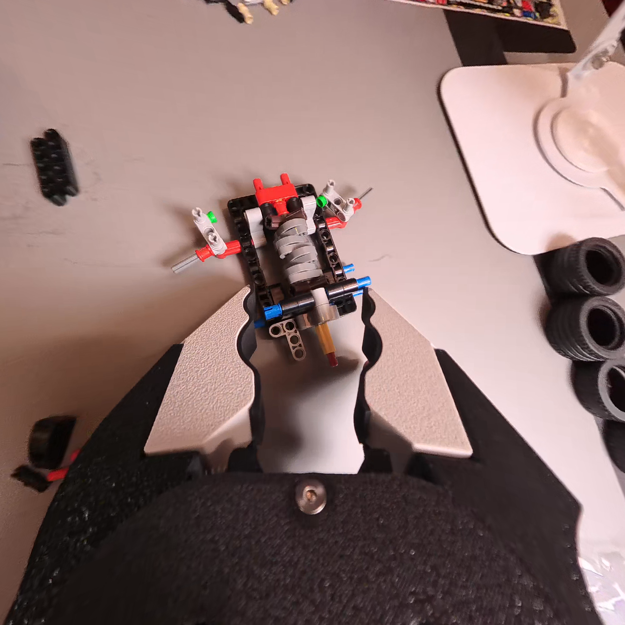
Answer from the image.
Where along the depth axis is the spot at pixel <267, 55>, counting from the camera?
about 19.6 centimetres

From where the camera sits, does the spot at pixel <95, 24> lie nearer than the spot at pixel <422, 380>?
no

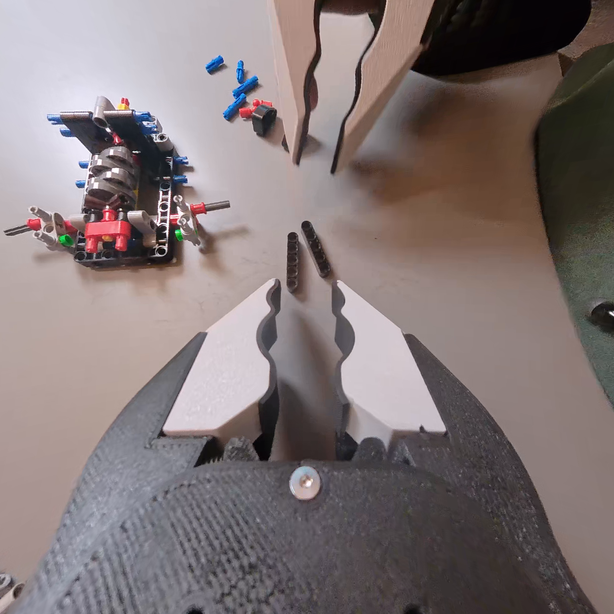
Where along the depth axis is the spot at pixel <556, 227>, counting from the camera?
about 18.1 centimetres

From where the camera sits, does the spot at pixel <155, 441> lie nearer than the spot at pixel <148, 24>?
yes

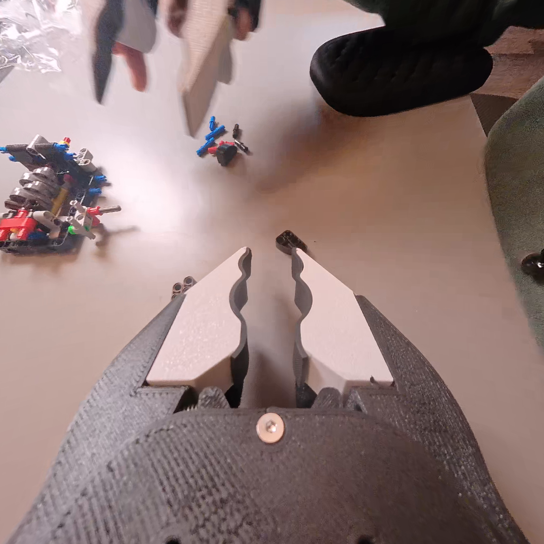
Where along the depth axis is the spot at pixel <165, 163>, counting from the camera?
about 22.5 centimetres

From where the camera sits, does the spot at pixel <425, 162> lie nearer than the spot at pixel <422, 347>?
no

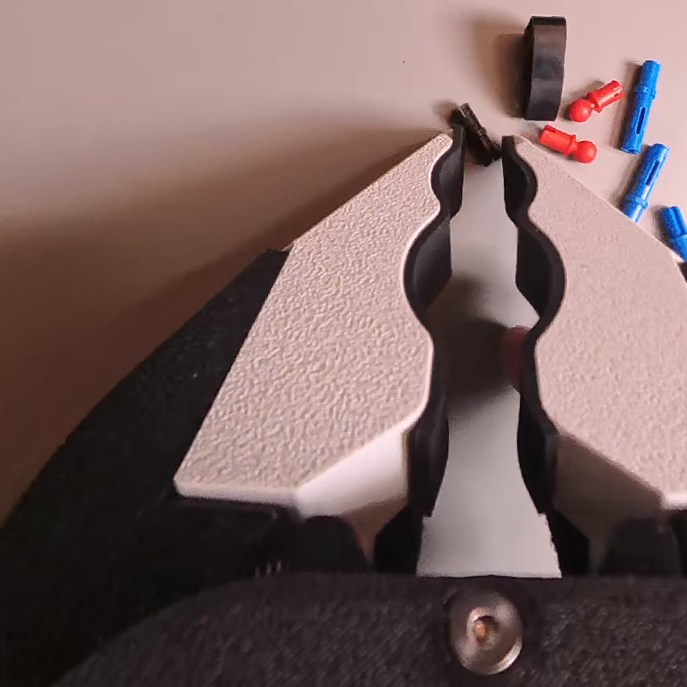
Where along the depth axis is the spot at pixel <160, 481>, counting from the camera?
about 7.5 centimetres

From where the camera sits, does the spot at pixel <399, 279> lie nearer than the spot at pixel <599, 456>?
no

